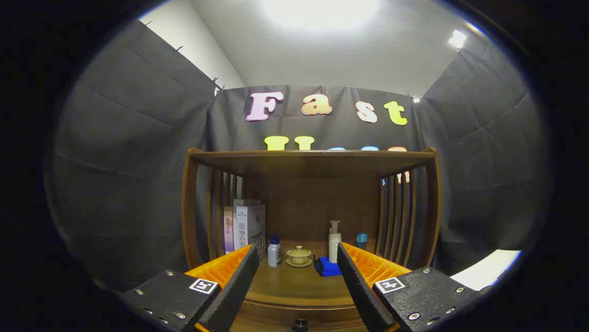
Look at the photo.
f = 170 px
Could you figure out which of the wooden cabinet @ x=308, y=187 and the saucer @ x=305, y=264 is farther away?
The wooden cabinet.
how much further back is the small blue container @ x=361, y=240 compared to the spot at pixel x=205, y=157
Approx. 158mm.
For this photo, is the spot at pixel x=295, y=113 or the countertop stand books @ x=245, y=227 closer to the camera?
The countertop stand books @ x=245, y=227.
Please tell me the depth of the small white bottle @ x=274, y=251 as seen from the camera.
Approx. 480mm.
